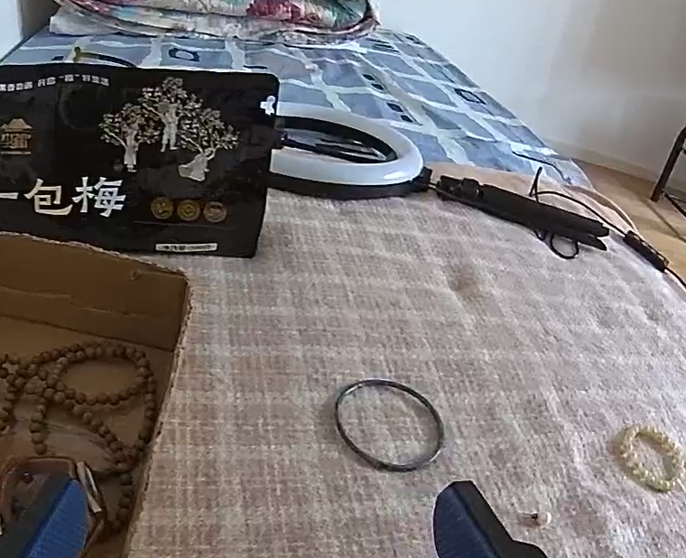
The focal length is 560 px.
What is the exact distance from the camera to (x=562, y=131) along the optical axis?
195.6 cm

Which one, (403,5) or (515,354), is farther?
(403,5)

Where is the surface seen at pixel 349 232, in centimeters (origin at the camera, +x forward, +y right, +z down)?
(49.9, 0.6, -4.2)

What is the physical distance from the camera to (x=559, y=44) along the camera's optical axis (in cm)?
173.5

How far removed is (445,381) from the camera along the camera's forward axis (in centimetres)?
37.4

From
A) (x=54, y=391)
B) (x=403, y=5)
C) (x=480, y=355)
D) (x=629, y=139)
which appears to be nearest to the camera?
(x=54, y=391)

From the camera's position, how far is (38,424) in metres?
0.251

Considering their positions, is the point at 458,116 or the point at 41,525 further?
the point at 458,116

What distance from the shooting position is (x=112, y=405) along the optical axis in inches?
10.98

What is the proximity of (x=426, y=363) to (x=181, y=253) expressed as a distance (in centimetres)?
20.3

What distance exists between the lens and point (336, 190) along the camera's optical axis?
0.540 metres

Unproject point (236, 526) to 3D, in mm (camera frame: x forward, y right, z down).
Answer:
(251, -50, 122)

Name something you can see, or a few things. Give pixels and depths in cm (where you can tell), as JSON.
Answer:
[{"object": "black snack bag", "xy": [118, 177], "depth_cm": 37.8}, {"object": "long brown bead necklace", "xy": [73, 394]}, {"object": "brown-strapped watch", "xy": [20, 478], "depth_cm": 22.2}]

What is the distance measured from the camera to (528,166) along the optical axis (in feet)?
2.713

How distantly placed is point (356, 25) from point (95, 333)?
1.036 m

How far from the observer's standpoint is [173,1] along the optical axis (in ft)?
3.263

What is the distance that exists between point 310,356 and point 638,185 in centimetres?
212.4

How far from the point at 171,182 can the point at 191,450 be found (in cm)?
19.9
